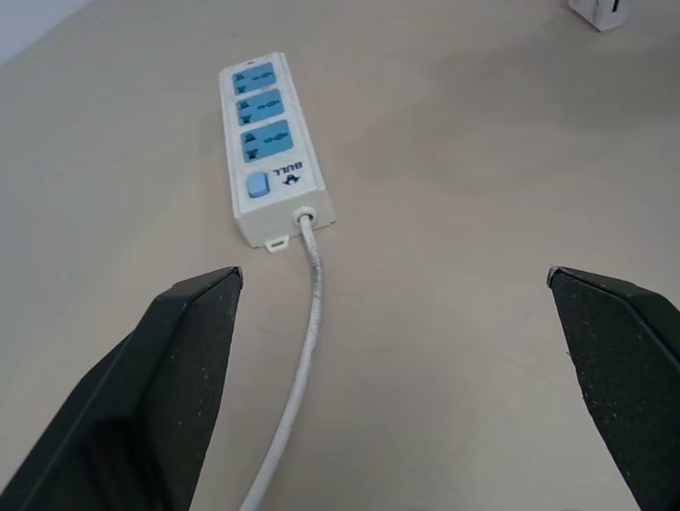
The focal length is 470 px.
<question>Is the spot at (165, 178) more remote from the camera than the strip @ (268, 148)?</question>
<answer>Yes.</answer>
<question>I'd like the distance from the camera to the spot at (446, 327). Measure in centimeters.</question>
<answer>It's about 23.8 centimeters away.</answer>
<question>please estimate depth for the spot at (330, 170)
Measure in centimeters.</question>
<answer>The camera is 32.6 centimeters from the spot at (330, 170).</answer>
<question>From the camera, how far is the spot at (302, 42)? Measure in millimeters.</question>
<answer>The spot at (302, 42) sits about 438 millimeters away.</answer>
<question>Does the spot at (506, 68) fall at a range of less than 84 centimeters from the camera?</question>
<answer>Yes.</answer>
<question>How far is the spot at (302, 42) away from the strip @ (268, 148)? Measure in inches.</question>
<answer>7.9 inches or so.</answer>
